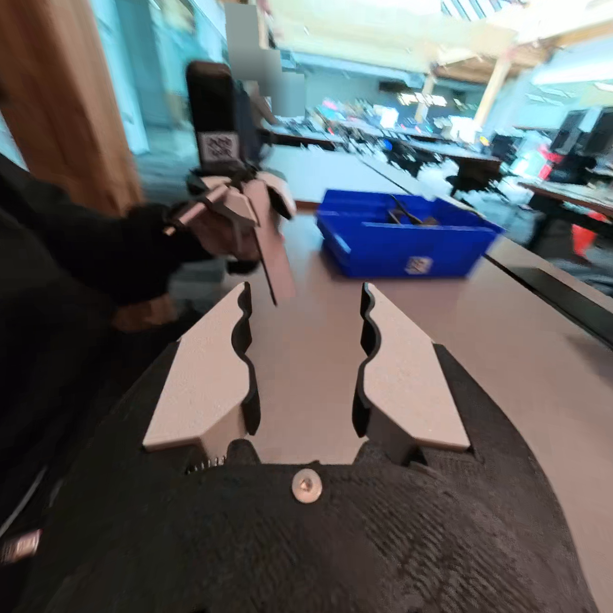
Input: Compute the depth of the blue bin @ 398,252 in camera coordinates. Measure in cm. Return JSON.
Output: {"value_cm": 43.7}
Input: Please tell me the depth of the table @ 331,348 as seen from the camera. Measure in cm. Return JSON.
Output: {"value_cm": 32.0}
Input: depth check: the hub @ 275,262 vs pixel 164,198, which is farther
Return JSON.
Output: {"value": "pixel 164,198"}
